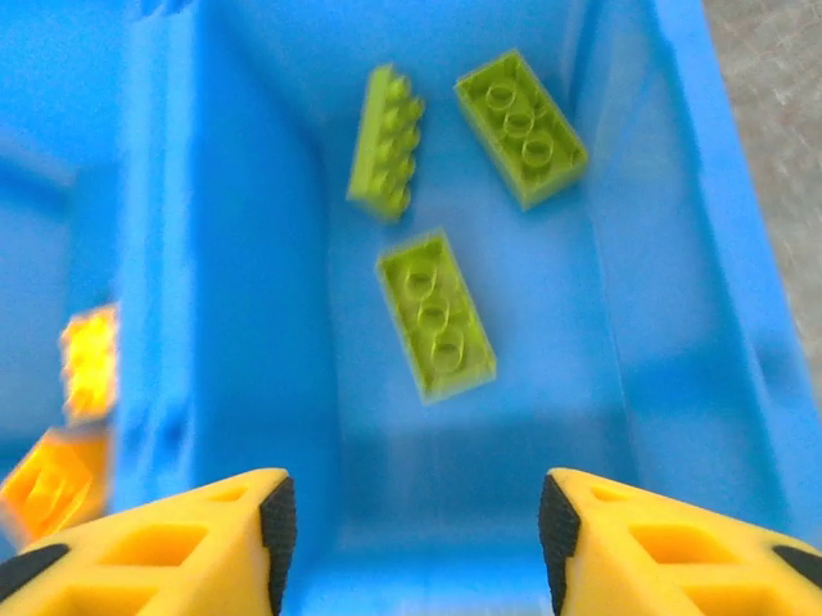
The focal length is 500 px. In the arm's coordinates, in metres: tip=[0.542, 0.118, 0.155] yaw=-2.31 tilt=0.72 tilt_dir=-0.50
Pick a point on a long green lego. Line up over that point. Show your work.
Long green lego: at (537, 153)
Going straight down, the gripper lands at: (478, 457)
Error right in the picture ~ 0.032 m
Error up in the picture ~ 0.129 m
Picture right, in the arm's axes = (cos(yaw), sin(yaw)) = (cos(-2.31), sin(-2.31)) = (-0.674, -0.739)
Picture up, in the arm's axes = (-sin(yaw), cos(yaw)) = (0.739, -0.674)
Move = error right * picture right + error up * picture up = 0.032 * (-0.674, -0.739) + 0.129 * (0.739, -0.674) = (0.074, -0.111) m
Goal = tip + move = (0.542, 0.118) + (0.074, -0.111) = (0.616, 0.007) m
Length of the move = sqrt(0.074**2 + (-0.111)**2) = 0.133 m
Lined up already (within 0.02 m)? 0.133 >= 0.02, so no
